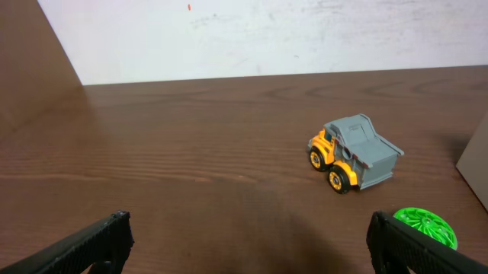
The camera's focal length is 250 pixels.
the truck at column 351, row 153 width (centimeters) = 8.9
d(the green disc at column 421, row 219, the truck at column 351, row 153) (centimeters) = 8.7
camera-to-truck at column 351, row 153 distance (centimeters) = 26.7
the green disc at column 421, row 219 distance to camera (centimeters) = 23.3
